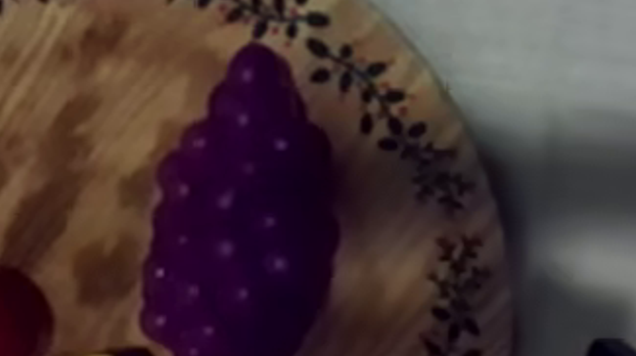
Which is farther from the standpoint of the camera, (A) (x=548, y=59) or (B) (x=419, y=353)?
(B) (x=419, y=353)

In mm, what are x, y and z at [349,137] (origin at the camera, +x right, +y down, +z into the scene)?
(11, -15, 278)

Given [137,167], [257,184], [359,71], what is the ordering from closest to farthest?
[257,184] < [359,71] < [137,167]

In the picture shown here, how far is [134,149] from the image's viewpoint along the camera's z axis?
31.0 centimetres

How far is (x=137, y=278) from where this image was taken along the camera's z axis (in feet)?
1.05

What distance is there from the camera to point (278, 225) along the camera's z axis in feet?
0.83

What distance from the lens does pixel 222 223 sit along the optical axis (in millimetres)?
250

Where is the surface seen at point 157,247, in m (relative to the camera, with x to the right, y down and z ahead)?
(-0.056, 0.024, 0.260)

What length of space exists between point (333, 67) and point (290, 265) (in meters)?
0.07

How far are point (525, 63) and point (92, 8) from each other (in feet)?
0.57

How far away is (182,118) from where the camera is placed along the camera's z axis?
300mm

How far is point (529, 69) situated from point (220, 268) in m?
0.13

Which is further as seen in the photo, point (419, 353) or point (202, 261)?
point (419, 353)

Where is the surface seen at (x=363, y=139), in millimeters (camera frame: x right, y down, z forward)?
(16, -14, 277)

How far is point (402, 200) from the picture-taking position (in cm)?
27.6

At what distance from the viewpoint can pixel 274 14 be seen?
277 millimetres

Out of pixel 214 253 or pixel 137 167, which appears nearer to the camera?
pixel 214 253

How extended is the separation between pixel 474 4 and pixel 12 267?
237 millimetres

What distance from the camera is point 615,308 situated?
0.27 meters

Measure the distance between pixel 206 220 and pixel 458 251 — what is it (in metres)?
0.09

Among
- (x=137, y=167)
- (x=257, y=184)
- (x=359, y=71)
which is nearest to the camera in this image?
(x=257, y=184)

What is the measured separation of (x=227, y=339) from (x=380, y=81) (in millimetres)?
106

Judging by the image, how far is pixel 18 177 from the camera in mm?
328
